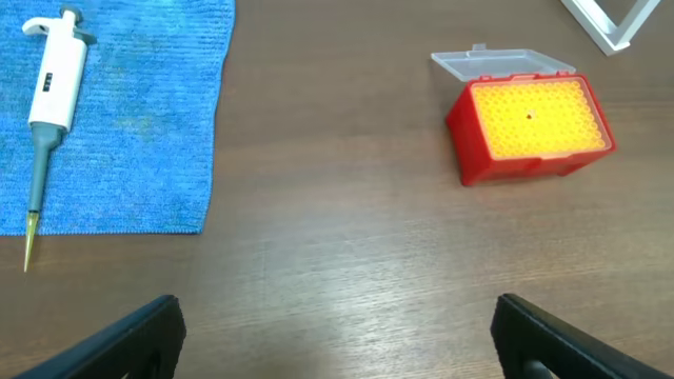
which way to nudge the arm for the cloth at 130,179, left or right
left
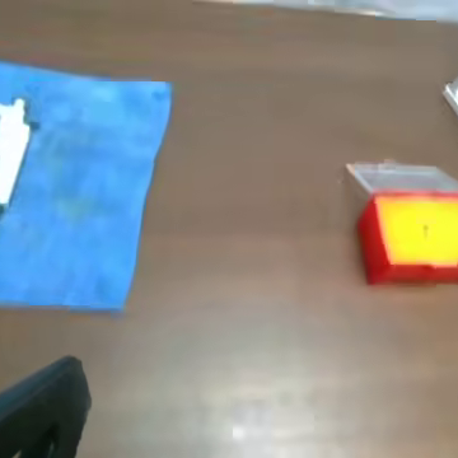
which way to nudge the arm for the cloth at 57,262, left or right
left
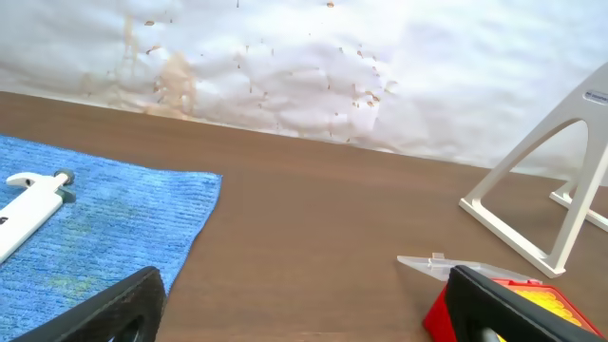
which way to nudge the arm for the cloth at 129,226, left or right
left
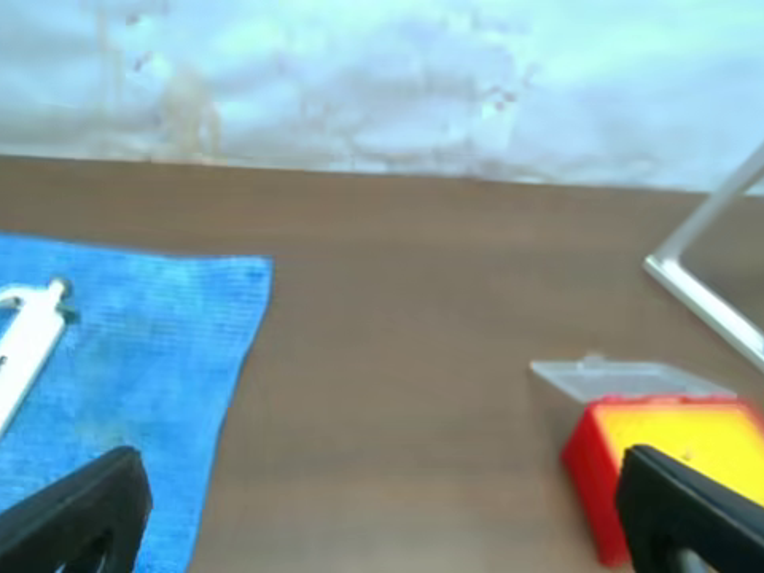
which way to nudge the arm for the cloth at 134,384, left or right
left
